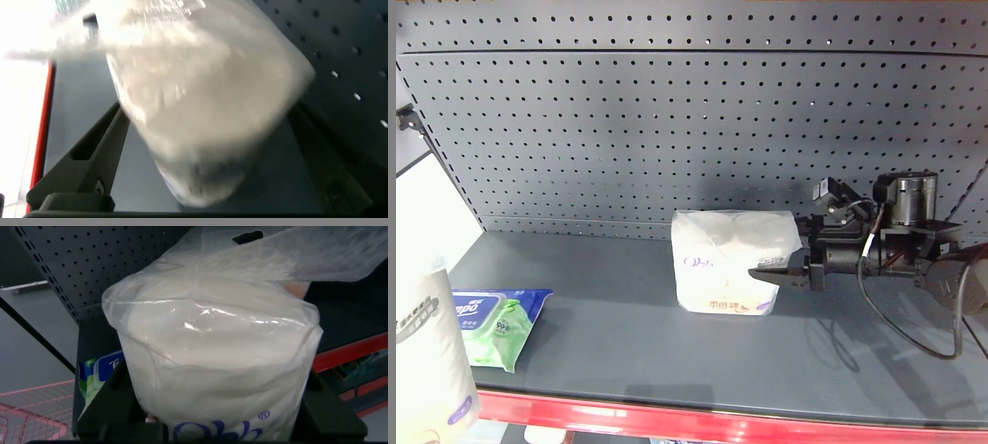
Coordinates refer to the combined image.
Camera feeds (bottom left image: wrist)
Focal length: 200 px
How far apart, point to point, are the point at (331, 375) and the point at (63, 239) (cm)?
102.9 centimeters
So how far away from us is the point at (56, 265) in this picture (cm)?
About 42.9 centimeters.
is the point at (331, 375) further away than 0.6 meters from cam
yes
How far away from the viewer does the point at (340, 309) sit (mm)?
About 505 millimeters from the camera.
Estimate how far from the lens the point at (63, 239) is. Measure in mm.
The depth is 403 millimeters.
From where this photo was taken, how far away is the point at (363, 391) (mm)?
830 millimeters, roughly.
